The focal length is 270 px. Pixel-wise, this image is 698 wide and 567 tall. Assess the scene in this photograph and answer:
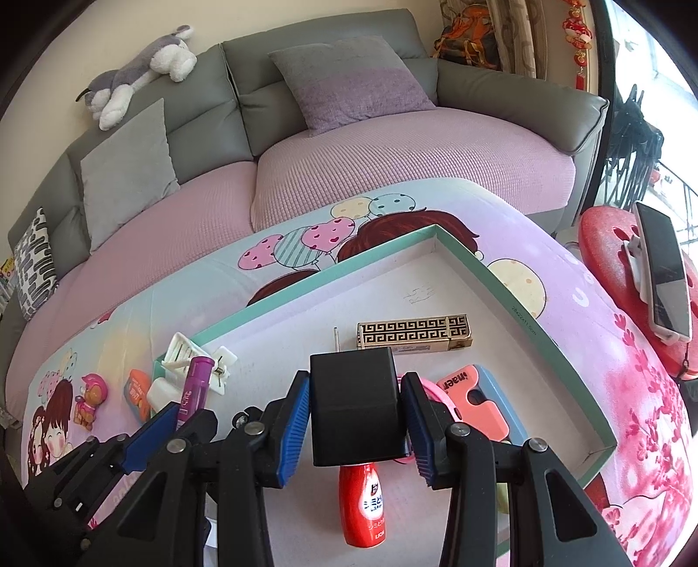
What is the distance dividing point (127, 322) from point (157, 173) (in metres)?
0.573

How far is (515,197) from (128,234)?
0.948 m

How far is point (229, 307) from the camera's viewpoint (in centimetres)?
26.0

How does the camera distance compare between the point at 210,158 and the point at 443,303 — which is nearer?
the point at 443,303

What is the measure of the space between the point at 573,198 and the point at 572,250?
56.0 cm

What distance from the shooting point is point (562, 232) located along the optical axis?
66.6 cm

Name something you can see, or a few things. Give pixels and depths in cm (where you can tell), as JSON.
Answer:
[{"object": "red bottle", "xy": [364, 506], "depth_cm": 10.3}, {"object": "pink ring", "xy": [431, 394]}, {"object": "coral-and-blue case", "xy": [477, 392], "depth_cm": 14.3}, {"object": "black plug adapter", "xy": [356, 408], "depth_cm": 10.6}, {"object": "gold patterned box", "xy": [415, 333], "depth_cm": 18.3}]

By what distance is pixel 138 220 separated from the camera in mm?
550

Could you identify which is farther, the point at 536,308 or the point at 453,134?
the point at 453,134

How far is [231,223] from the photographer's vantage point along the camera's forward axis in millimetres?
432

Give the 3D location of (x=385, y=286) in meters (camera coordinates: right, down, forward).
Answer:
(0.027, -0.019, 0.231)

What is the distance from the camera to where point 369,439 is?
0.101m

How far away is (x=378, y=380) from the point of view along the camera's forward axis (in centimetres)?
11.1

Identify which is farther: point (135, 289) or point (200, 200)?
point (200, 200)

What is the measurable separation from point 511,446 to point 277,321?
7.89 inches

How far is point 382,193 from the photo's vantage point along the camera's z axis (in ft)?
1.113

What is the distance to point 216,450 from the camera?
2.81 inches

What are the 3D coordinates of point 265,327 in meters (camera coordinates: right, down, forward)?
(-0.077, 0.017, 0.226)
